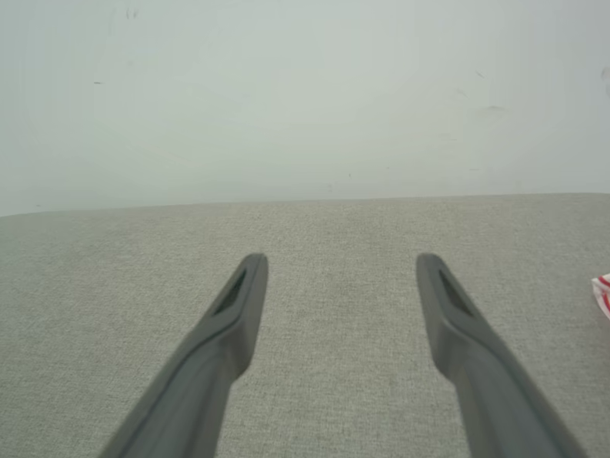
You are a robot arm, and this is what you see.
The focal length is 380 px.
pixel (87, 138) distance from viewpoint: 736 mm
distance between pixel (200, 362) and pixel (527, 352): 256 mm
extra depth of pixel (78, 307) over pixel (425, 388): 130 mm
lens-to-pixel (89, 338) distance: 327 mm
pixel (78, 307)–pixel (87, 138) distance: 481 mm
true distance pixel (479, 211) to pixel (425, 388): 258 mm
